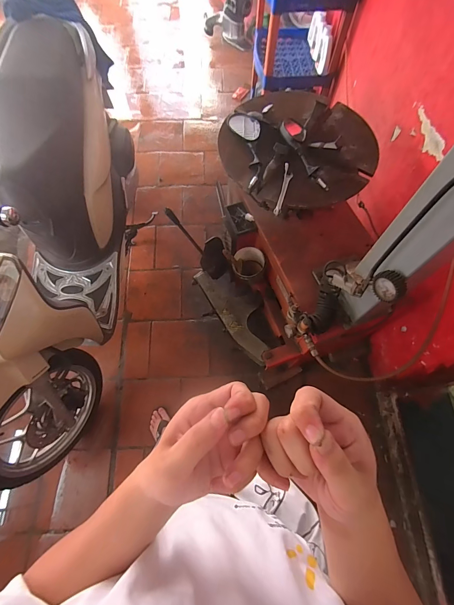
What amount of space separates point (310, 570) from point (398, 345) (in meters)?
1.145

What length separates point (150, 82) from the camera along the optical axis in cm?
223.6

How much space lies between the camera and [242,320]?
1216 mm

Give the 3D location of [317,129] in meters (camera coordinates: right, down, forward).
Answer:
(0.305, -0.585, 1.005)

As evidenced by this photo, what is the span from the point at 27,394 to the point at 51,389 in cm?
10.6

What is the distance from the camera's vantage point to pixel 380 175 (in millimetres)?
1311

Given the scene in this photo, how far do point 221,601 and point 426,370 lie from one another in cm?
111.1

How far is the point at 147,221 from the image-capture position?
1.769 meters

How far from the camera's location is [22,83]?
1.056 m

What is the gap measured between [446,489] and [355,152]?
56.78 inches

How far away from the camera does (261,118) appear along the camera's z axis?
1.009 m

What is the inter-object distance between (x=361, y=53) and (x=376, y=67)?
0.619ft

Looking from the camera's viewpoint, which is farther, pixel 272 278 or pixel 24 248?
pixel 24 248

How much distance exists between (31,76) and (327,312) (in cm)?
133.4

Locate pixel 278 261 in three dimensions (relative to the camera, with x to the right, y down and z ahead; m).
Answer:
(0.186, -0.149, 1.071)

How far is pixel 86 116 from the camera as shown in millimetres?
1095

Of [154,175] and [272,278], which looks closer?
[272,278]

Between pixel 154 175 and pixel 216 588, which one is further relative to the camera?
pixel 154 175

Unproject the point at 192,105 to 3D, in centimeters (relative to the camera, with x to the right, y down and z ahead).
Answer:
(-25.6, -144.6, 219.0)

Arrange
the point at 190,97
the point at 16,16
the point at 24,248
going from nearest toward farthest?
1. the point at 16,16
2. the point at 24,248
3. the point at 190,97

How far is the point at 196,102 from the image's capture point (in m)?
2.190

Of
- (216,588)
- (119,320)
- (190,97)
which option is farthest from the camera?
(190,97)

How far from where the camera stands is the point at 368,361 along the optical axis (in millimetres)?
1504
